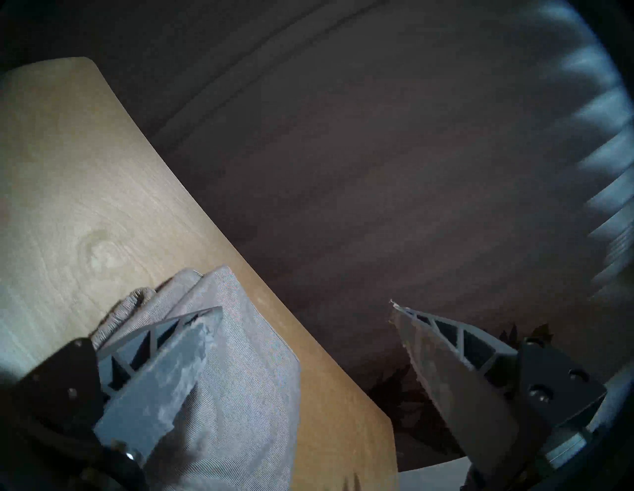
Tell me which of the beige-grey cloth at [239, 394] and pixel [471, 286] is more distant from the lens. pixel [471, 286]
How far does pixel [426, 450] lie from the point of view of this shot? approximately 102.3 cm
The beige-grey cloth at [239, 394] to pixel [471, 286], how far? approximately 115.2 cm
How far back from the lens is pixel [293, 244]? approximately 101.5 cm
